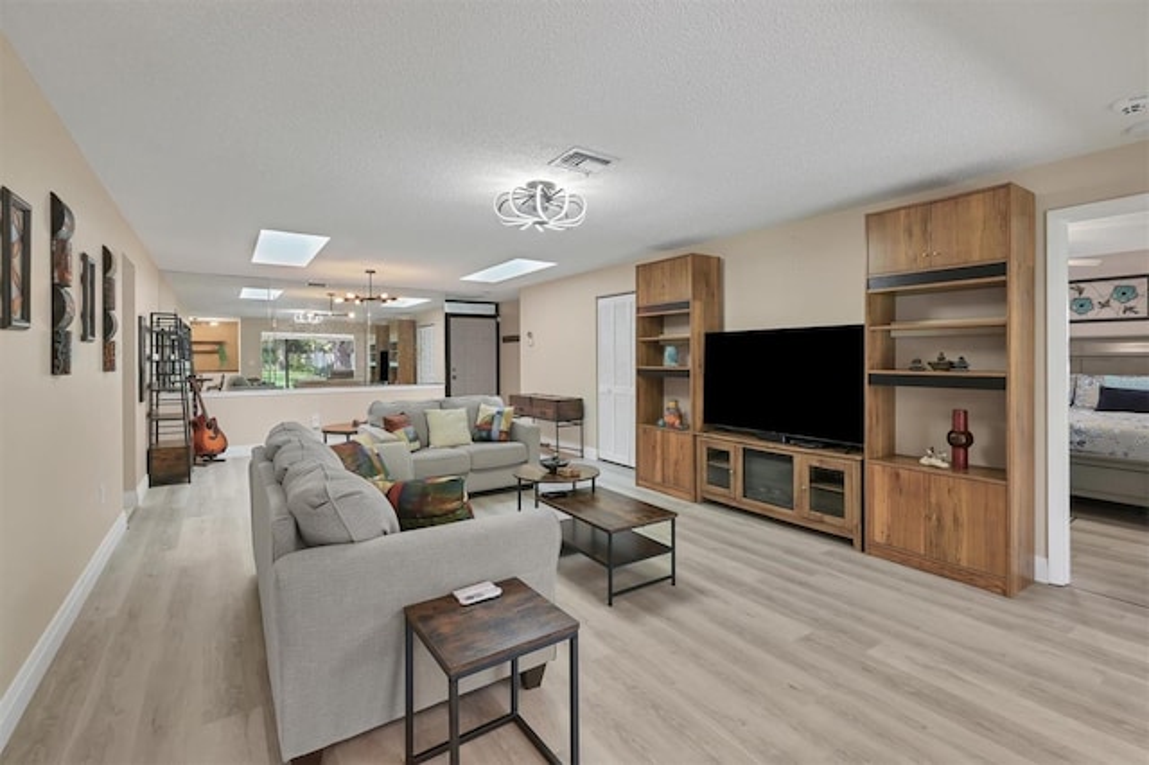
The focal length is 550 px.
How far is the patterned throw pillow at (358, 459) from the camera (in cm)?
321.7
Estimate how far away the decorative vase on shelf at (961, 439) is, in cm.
343.1
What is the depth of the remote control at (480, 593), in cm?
186.5
